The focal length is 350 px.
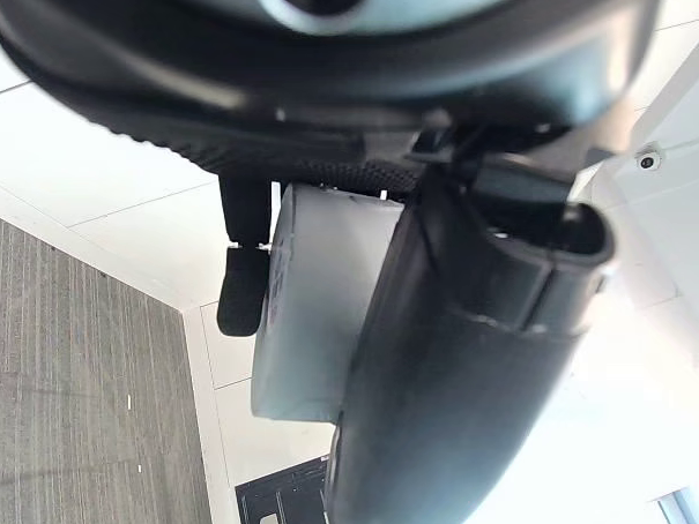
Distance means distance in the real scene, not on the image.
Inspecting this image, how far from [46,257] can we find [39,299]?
15.0cm

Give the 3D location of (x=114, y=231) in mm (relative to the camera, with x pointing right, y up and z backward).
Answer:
(-759, 97, -1173)

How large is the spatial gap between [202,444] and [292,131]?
1.861 metres

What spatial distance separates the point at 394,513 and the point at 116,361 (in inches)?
58.51

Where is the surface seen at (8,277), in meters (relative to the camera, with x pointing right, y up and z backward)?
(-0.922, -0.043, -0.978)

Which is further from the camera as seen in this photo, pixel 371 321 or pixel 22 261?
pixel 22 261

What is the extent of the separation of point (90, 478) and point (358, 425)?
1313 millimetres

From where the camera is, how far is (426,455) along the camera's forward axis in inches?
2.34

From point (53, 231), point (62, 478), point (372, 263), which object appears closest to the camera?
point (372, 263)

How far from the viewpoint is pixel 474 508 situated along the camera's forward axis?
0.208 feet

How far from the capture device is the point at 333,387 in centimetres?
8.3

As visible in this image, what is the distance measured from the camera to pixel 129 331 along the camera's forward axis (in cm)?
138.1

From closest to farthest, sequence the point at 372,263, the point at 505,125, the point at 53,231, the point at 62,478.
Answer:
the point at 505,125
the point at 372,263
the point at 62,478
the point at 53,231

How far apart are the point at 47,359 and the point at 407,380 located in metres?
1.301

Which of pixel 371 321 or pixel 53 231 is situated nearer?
pixel 371 321

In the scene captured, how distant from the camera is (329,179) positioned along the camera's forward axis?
0.093 metres

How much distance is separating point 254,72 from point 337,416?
0.073 meters

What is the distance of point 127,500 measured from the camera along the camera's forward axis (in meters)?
1.085

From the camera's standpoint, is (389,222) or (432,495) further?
(389,222)

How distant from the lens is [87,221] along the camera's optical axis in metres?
1.096

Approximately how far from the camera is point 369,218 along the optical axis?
9.1 cm

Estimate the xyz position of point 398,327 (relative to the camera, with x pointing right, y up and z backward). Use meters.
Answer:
(0.008, -0.011, -0.056)

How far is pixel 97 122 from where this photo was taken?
0.185ft
